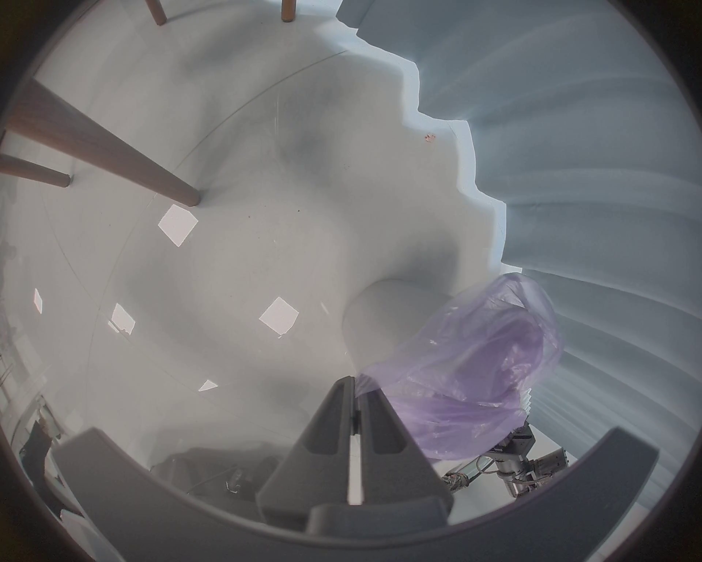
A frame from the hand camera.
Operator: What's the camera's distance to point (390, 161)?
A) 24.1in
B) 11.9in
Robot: B
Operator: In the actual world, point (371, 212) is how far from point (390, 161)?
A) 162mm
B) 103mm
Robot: B
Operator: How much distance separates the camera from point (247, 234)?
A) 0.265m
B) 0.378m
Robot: A
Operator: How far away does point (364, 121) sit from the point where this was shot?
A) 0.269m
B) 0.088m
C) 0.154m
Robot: A
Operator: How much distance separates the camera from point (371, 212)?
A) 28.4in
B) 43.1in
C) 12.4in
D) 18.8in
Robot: C
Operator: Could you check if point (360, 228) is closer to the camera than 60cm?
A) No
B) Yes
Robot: B
